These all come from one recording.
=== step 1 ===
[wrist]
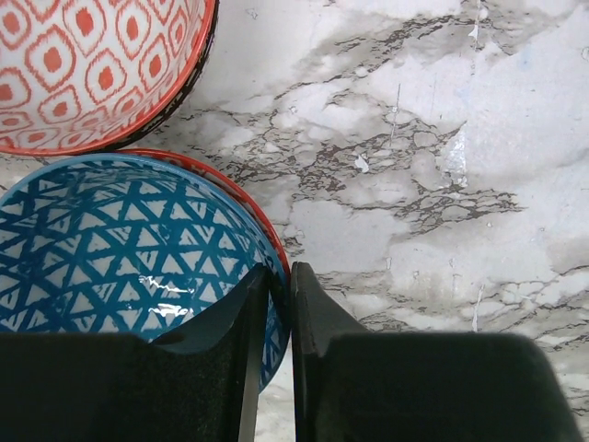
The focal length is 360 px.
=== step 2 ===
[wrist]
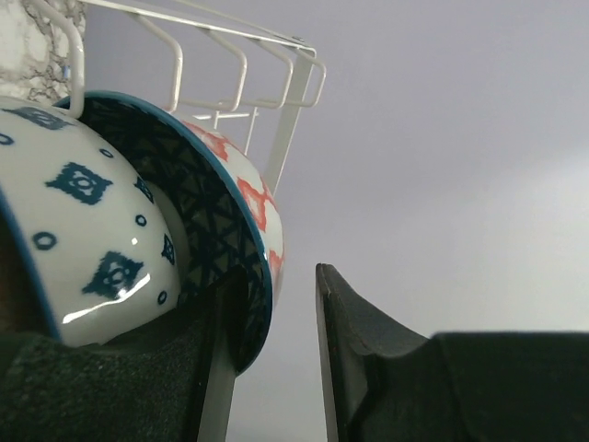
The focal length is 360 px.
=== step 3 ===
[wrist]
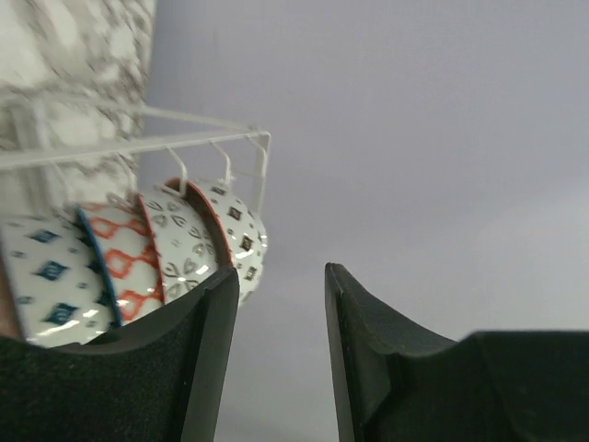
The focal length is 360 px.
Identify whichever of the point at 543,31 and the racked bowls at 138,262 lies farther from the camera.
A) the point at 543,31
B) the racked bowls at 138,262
A
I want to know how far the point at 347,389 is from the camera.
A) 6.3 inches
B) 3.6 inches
B
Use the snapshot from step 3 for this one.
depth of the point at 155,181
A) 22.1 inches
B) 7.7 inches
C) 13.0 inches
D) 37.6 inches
A
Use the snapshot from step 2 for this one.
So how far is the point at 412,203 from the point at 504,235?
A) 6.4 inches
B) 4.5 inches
A
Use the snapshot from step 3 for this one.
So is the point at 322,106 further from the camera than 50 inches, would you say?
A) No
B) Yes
A
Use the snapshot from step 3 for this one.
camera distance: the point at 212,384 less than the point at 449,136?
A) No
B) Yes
B
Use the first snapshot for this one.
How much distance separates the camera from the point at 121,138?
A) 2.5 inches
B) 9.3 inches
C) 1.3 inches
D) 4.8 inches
D
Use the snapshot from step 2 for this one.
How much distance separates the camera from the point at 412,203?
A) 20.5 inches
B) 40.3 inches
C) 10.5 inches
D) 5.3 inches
A
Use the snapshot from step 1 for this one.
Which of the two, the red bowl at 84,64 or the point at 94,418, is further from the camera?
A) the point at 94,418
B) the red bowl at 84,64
B
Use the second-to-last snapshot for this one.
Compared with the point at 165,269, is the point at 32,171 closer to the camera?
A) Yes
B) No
A
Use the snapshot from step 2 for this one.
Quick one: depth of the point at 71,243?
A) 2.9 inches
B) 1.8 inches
A
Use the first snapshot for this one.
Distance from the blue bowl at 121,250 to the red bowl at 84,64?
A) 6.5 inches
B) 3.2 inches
B
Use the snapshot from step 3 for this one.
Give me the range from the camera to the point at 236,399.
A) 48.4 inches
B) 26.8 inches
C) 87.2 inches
B
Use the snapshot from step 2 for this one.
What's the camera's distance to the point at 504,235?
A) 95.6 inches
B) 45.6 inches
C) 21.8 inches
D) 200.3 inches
C
